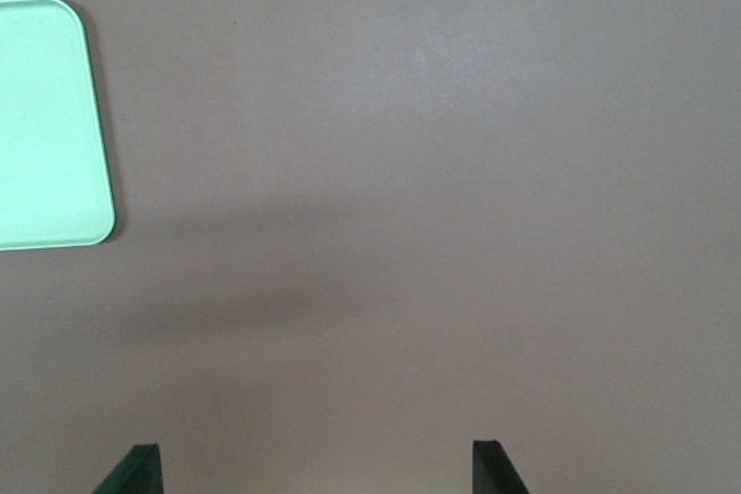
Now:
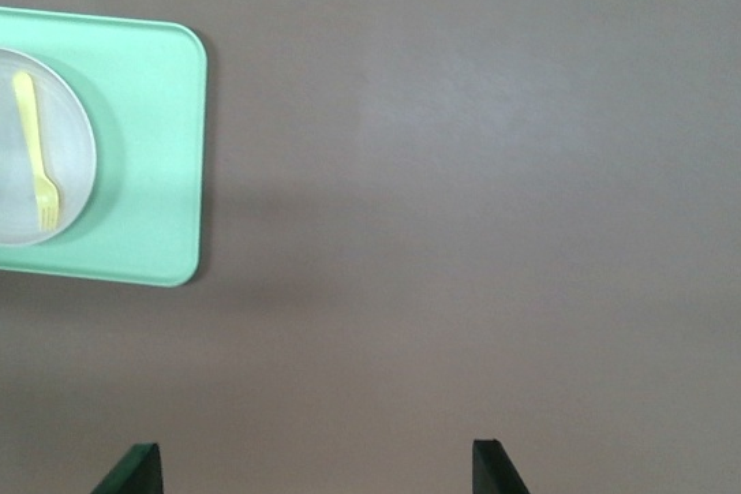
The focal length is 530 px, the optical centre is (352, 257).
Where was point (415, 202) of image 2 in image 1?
[300, 129]
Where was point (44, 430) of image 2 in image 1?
[8, 398]
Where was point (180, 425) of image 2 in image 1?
[130, 372]
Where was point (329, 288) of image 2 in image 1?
[238, 222]
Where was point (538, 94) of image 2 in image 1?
[393, 9]
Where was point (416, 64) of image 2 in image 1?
[276, 0]
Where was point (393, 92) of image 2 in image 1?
[260, 29]
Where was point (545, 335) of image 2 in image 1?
[443, 233]
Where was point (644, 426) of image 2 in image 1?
[550, 304]
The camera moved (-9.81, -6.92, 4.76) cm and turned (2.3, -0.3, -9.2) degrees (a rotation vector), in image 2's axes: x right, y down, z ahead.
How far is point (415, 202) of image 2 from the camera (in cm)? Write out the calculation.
Same point in image 1: (300, 129)
Lens distortion: small
Without the rotation = (300, 129) rotated by (-2.3, 0.3, 9.2) degrees = (322, 145)
Disparity in x = 322 - 415 = -93 px
Pixels from centre = 322 - 352 = -30 px
Depth = (focal length · move right - pixels from centre · move ahead) / disparity = (530 · (-9.81) - (-30) · 4.76) / (-93) = (-5199.3 - (-142.8)) / (-93) = -5056.5 / (-93) = 54.4 cm
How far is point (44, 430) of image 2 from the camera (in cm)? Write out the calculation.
Same point in image 1: (8, 398)
Lens distortion: small
Without the rotation = (8, 398) rotated by (-2.3, 0.3, 9.2) degrees = (-11, 363)
Disparity in y = 363 - 430 = -67 px
Pixels from centre = 363 - 257 = 106 px
Depth = (focal length · move down - pixels from centre · move ahead) / disparity = (530 · (-6.92) - 106 · 4.76) / (-67) = (-3667.6 - 504.56) / (-67) = -4172.16 / (-67) = 62.3 cm
